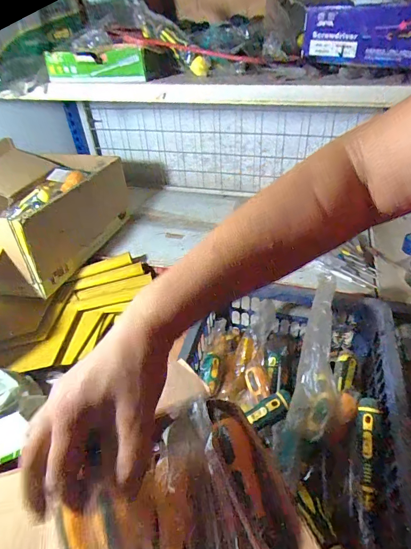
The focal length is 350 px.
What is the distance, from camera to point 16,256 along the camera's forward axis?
626 mm

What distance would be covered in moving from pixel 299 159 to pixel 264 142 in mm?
116

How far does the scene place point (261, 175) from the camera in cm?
105.5

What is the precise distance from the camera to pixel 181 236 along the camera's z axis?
2.999 ft

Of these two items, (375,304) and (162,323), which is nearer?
(162,323)

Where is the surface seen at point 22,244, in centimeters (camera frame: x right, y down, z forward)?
(-32.4, -5.3, 61.4)

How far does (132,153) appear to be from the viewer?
3.485 feet

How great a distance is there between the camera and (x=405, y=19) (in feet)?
1.491

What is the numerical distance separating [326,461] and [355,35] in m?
0.592

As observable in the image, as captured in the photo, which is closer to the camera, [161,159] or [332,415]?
[332,415]

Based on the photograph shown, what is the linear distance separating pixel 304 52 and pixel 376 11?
0.106 m

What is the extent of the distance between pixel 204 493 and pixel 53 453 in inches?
5.42

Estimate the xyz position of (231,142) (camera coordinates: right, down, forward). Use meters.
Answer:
(0.078, -0.391, 1.024)

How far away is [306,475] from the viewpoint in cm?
44.0

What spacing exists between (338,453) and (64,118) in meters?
0.963

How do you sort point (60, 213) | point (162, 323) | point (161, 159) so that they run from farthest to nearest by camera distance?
point (161, 159) → point (60, 213) → point (162, 323)

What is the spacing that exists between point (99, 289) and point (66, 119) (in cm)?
49.3

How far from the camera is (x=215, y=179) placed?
3.606 feet

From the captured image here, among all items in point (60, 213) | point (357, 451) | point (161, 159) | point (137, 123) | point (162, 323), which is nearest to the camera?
point (162, 323)

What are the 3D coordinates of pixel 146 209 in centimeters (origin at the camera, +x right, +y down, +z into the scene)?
(-16.5, -18.1, 96.2)

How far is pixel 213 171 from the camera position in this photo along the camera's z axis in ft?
3.566

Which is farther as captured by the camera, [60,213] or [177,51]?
[60,213]

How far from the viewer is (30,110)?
33.78 inches
